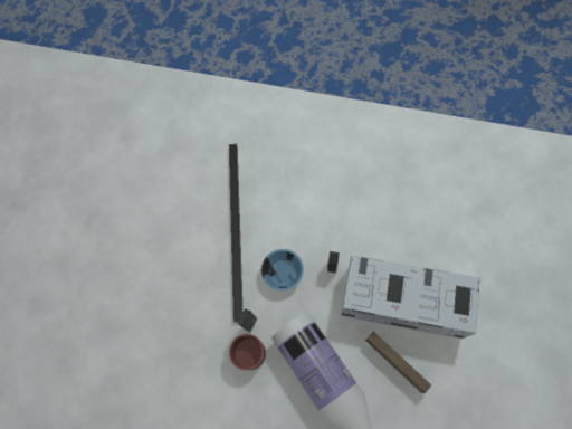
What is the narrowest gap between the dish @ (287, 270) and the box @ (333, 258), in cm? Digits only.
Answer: 3
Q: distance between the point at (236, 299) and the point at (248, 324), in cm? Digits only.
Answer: 6
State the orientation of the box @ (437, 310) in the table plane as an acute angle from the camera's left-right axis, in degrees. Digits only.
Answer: 11
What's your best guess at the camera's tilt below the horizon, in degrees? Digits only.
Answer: 69
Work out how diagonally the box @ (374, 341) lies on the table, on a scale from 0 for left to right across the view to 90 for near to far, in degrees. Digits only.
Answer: 44
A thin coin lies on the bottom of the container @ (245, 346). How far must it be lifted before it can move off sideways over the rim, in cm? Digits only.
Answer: 3
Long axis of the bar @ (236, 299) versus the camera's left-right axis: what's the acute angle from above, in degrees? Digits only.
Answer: 86
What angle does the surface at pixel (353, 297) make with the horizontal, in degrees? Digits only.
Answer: 0
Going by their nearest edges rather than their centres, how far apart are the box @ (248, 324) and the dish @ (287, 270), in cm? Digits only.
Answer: 4
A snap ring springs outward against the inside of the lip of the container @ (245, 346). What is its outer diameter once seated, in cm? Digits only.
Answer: 4
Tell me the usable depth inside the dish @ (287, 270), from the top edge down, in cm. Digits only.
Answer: 2
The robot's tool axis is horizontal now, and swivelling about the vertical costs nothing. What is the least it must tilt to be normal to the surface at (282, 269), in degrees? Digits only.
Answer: 90
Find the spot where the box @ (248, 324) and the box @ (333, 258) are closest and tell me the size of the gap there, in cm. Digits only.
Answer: 12
